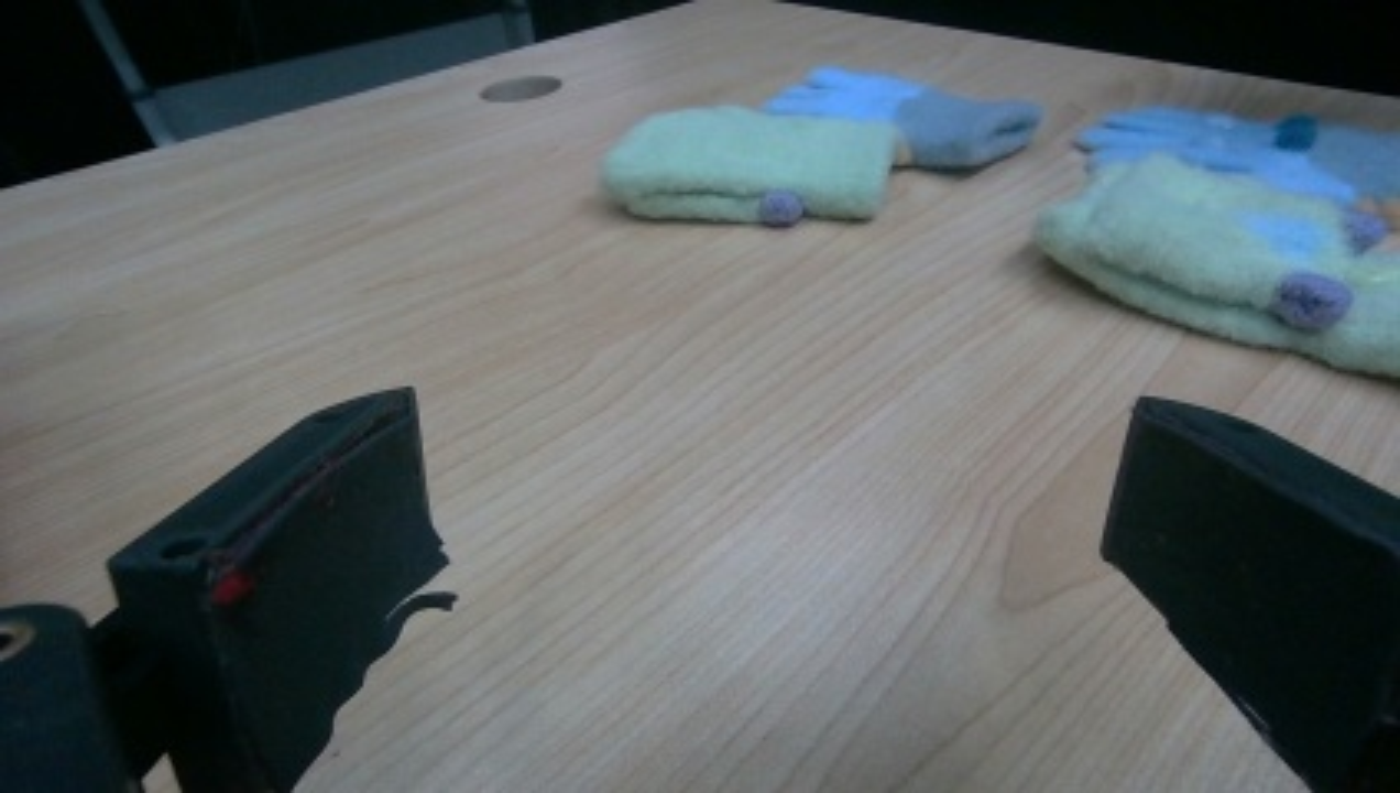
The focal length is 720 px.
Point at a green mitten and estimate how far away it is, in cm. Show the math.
Location: (708, 163)
Opposite edges: (606, 158), (886, 172)
Apparent size = √((886 − 606)² + (172 − 158)²) = 280 px
Actual size ≈ 10.7 cm
Distance = focal length × actual size ÷ apparent size = 720 × 10.7 ÷ 280 = 27.5 cm
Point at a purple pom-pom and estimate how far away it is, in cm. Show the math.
Location: (1309, 305)
Opposite edges: (1299, 328), (1324, 278)
Apparent size = √((1324 − 1299)² + (328 − 278)²) = 56 px
Actual size ≈ 1.4 cm
Distance = focal length × actual size ÷ apparent size = 720 × 1.4 ÷ 56 = 18.0 cm
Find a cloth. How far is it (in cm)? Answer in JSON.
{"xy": [965, 133], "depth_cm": 28.9}
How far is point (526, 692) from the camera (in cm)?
13.6
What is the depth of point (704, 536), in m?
0.162
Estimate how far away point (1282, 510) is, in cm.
6.7
